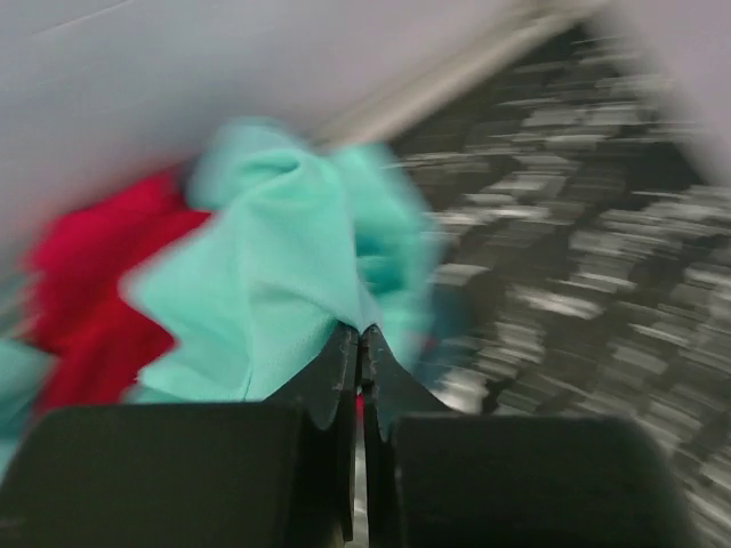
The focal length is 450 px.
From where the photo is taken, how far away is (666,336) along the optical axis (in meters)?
0.484

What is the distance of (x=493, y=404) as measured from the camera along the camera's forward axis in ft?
1.410

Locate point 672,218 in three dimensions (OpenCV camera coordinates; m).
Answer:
(0.355, -0.069, 0.513)

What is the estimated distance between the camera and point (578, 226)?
485 mm

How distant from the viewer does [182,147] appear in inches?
12.95

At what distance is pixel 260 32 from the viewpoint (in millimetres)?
279

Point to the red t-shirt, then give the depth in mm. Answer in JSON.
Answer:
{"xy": [85, 303], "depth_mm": 323}

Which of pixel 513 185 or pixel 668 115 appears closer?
pixel 513 185

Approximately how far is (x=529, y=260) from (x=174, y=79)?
14.32 inches

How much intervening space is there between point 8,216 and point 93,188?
5.0 centimetres

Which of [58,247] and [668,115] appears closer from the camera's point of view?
[58,247]

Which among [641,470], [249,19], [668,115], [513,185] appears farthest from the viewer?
[668,115]

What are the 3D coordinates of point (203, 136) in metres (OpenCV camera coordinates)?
(-0.124, -0.108, 0.336)

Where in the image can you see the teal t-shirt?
(286, 257)

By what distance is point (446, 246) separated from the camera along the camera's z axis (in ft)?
1.475

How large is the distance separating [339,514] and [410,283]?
0.961 ft

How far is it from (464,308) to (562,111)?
26.6cm

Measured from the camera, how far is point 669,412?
0.468 m

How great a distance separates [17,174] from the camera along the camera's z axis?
0.247 metres
